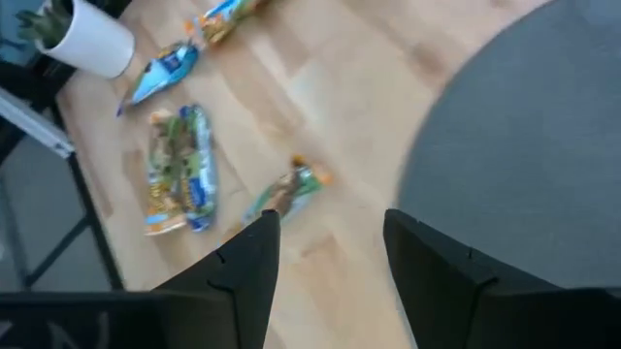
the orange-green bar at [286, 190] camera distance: 25.8 cm
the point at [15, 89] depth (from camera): 43.5 cm
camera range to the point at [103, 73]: 41.1 cm
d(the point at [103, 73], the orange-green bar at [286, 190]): 32.9 cm
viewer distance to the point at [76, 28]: 35.4 cm
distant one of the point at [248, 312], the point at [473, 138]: The point at [473, 138]
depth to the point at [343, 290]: 25.1 cm
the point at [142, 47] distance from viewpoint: 40.6 cm
